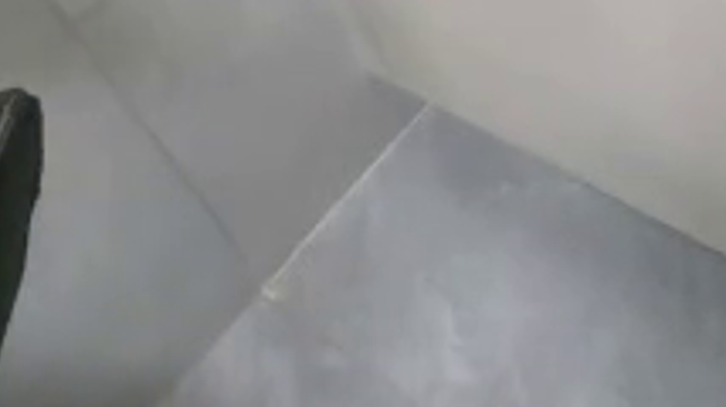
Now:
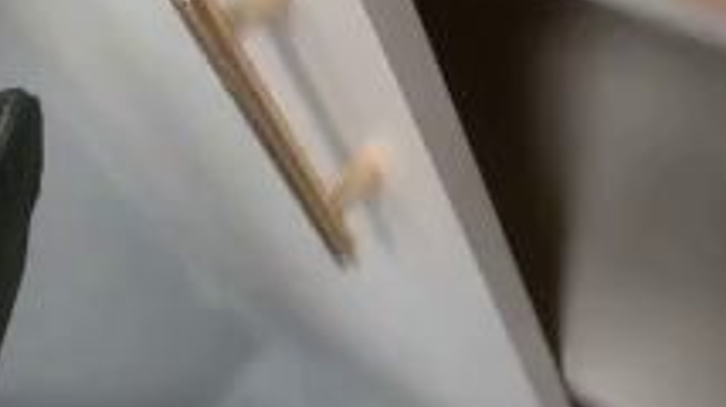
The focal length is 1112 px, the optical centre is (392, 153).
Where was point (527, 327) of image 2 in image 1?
out of view
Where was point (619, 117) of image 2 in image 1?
out of view
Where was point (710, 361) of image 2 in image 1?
out of view
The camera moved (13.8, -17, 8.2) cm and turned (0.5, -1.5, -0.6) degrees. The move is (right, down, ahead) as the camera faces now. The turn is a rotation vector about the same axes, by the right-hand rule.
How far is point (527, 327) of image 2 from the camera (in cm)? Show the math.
In image 1: out of view, so can't triangulate
Depth ≈ 45.7 cm
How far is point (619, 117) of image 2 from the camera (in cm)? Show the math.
In image 1: out of view, so can't triangulate
Depth ≈ 58.4 cm
